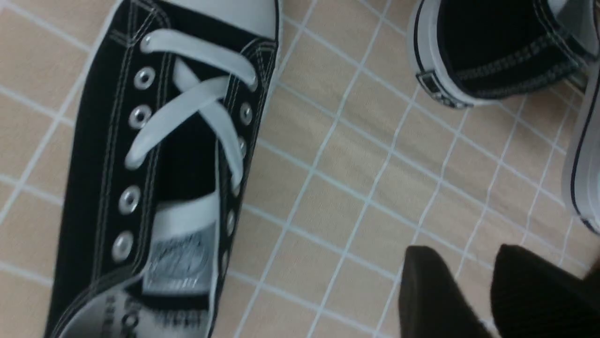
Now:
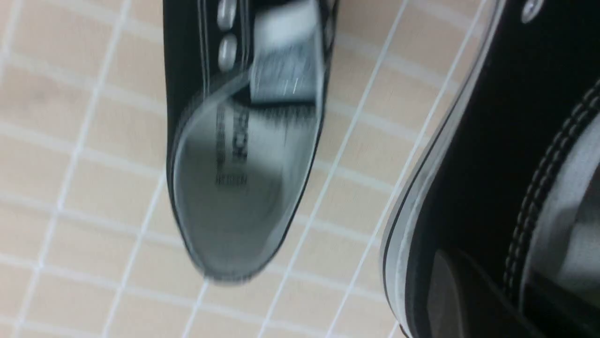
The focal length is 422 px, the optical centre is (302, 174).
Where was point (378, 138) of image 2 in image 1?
[280, 309]
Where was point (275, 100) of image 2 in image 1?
[167, 294]
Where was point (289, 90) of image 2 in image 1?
[183, 286]
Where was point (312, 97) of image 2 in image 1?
[206, 293]
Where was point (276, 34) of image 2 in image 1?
[175, 232]
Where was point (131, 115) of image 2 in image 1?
[11, 289]
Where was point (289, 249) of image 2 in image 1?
out of view
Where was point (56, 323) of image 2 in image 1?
out of view
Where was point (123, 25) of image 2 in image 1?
[20, 196]
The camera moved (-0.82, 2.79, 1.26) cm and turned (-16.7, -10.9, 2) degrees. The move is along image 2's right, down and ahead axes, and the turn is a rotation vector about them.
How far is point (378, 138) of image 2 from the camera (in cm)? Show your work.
Match in image 1: (280, 309)
Lens distortion: small
Without the rotation = (280, 309) rotated by (16.7, 10.9, -2) degrees = (363, 181)
Shift in y = 181 − 138 = 43 px
Pixels from centre = 181 − 174 = 7 px
Depth = (focal length × move down − pixels from centre × move ahead) ÷ shift = (422 × 2.79 − 7 × 1.26) ÷ 43 = (1177.38 − 8.82) ÷ 43 = 1168.56 ÷ 43 = 27.2 cm
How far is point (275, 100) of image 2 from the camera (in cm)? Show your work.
Match in image 1: (167, 294)
Lens distortion: small
Without the rotation = (167, 294) rotated by (16.7, 10.9, -2) degrees = (257, 168)
Shift in y = 168 − 100 = 68 px
Pixels from centre = 168 − 174 = -6 px
Depth = (focal length × move down − pixels from centre × move ahead) ÷ shift = (422 × 2.79 − (-6) × 1.26) ÷ 68 = (1177.38 − (-7.56)) ÷ 68 = 1184.94 ÷ 68 = 17.4 cm
